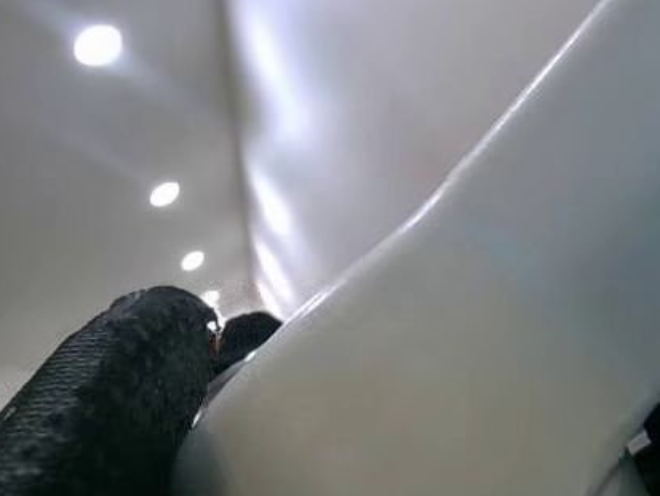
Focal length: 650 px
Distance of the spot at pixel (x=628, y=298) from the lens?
About 6.1 cm
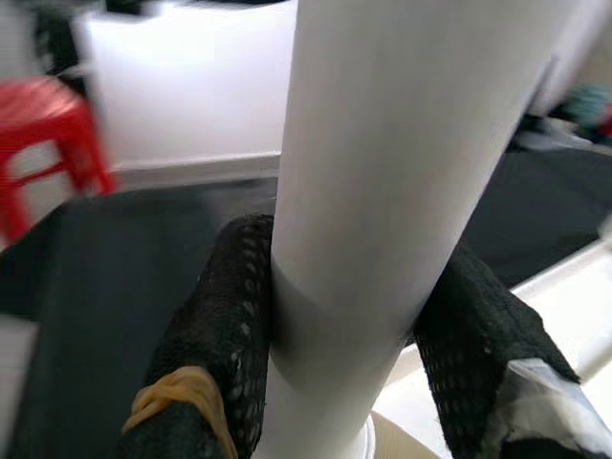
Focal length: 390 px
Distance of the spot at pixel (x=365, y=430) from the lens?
About 11.3 cm
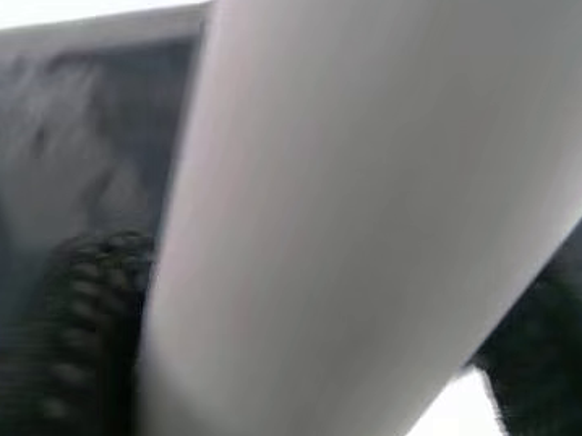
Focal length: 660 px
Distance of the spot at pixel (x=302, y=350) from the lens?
About 6.0 cm
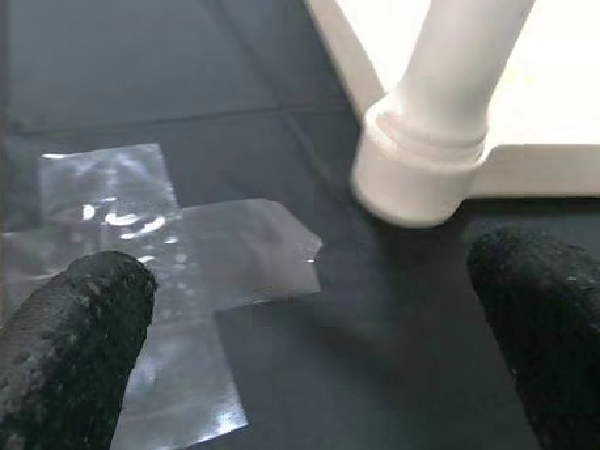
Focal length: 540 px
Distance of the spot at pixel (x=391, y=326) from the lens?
About 19.7 cm
